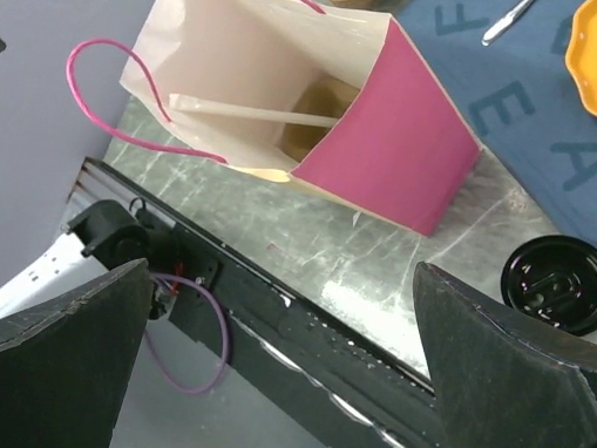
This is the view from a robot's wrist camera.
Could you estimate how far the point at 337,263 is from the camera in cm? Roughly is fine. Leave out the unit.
55

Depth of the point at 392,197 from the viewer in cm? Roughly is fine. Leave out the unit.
38

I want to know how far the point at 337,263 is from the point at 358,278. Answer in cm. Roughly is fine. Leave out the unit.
3

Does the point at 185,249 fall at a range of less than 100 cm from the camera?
yep

